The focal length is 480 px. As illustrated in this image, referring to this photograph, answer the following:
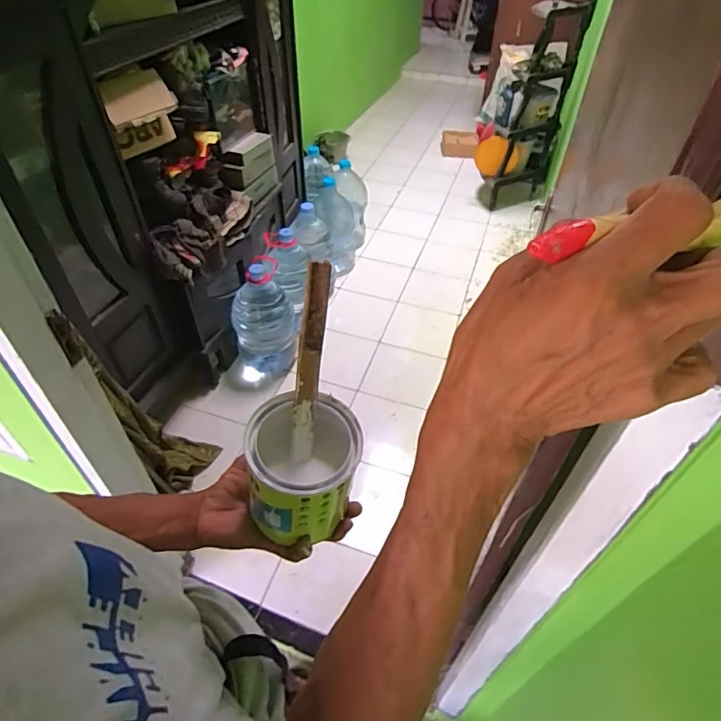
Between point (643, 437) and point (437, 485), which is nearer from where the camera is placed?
point (437, 485)

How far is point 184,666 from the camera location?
1.239 ft

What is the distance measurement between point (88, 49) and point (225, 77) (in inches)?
27.62

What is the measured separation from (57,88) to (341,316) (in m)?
1.60

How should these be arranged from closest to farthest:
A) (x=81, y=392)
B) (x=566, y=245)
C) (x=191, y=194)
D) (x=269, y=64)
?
(x=566, y=245), (x=81, y=392), (x=191, y=194), (x=269, y=64)

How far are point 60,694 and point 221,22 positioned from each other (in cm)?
201.6

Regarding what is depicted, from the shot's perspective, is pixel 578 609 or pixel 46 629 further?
pixel 578 609

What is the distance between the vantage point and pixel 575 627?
0.61m

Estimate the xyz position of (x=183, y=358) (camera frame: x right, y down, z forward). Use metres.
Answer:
(-0.644, -0.008, 1.724)

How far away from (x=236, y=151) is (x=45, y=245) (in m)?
0.95

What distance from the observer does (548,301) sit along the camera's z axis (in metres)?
0.20

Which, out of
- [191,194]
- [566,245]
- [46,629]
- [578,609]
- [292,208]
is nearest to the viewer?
[566,245]

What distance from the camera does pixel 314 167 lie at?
8.784 feet

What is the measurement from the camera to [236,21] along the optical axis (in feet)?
5.69

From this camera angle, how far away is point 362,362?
209.4cm

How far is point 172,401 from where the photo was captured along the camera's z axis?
1817 millimetres

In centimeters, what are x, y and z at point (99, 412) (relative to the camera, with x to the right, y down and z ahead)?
(-49.8, 9.9, 90.7)

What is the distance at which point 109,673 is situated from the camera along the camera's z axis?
25.8 centimetres

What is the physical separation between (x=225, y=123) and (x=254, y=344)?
0.87 meters

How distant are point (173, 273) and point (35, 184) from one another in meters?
0.46

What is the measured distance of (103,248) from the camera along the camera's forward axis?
1.40m

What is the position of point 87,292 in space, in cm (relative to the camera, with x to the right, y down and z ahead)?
(-77.3, -19.4, 133.7)

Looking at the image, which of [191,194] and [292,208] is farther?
[292,208]
